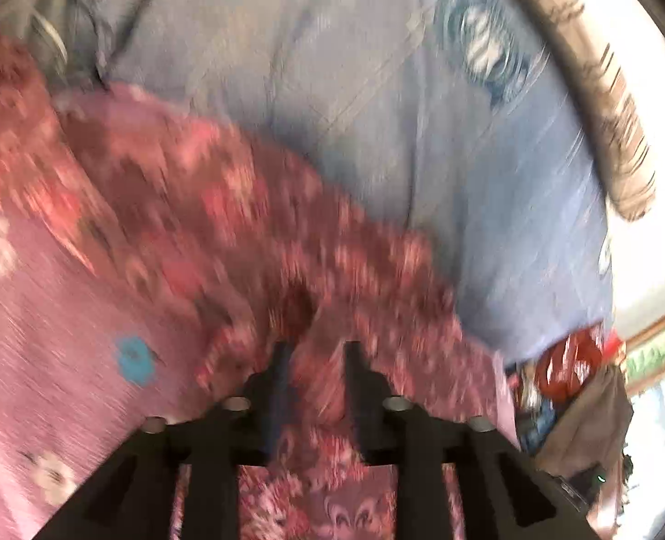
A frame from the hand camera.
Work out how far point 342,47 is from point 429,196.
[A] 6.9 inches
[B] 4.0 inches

[A] 6.9 inches

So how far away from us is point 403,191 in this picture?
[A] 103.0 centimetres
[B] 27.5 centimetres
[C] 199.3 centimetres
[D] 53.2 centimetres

[B] 27.5 centimetres

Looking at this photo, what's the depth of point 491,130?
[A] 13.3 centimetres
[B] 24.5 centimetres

[B] 24.5 centimetres

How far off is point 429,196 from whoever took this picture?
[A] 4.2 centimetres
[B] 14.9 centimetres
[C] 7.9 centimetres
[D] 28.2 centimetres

[D] 28.2 centimetres

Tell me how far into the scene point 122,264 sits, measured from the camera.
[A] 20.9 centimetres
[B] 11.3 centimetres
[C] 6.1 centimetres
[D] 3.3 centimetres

[B] 11.3 centimetres

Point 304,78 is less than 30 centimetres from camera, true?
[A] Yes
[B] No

[A] Yes

